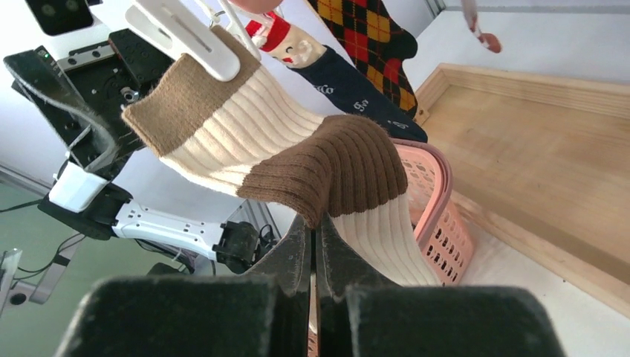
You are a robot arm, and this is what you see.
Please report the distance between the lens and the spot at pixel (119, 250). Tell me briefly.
Depth: 83.6 centimeters.
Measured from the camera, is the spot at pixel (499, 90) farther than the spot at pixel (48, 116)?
Yes.
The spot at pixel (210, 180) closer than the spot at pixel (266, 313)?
No.
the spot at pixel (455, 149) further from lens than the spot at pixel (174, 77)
Yes.
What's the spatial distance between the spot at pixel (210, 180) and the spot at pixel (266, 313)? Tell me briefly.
About 11.0 centimeters apart.
